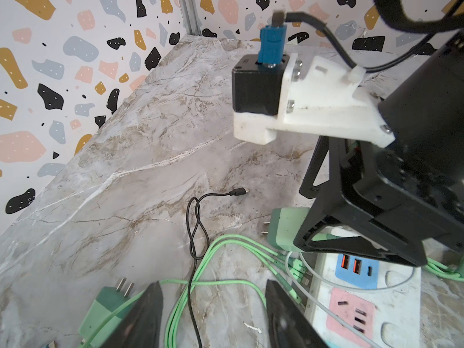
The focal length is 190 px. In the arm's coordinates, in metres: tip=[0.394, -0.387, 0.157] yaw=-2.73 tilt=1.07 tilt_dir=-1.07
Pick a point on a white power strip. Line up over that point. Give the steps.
White power strip: pixel (383, 313)
Spot straight below the gripper: (236, 306)
Offset right in the image ≈ 0.128 m
Offset up in the image ≈ -0.007 m
Image right, in the arm's axes = (cos(yaw), sin(yaw)) = (cos(-2.73), sin(-2.73)) = (-0.916, -0.400)
Image up, in the arm's axes = (-sin(yaw), cos(yaw)) = (0.400, -0.916)
Move = offset right * image right + offset up * image up = 0.128 * (-0.916, -0.400) + (-0.007) * (0.400, -0.916) = (-0.120, -0.045) m
New position = tip + move = (0.394, -0.387) + (-0.120, -0.045) = (0.274, -0.432) m
Distance to move = sqrt((-0.120)^2 + (-0.045)^2) = 0.128 m
Already lined up (within 0.02 m)? 0.128 >= 0.02, so no
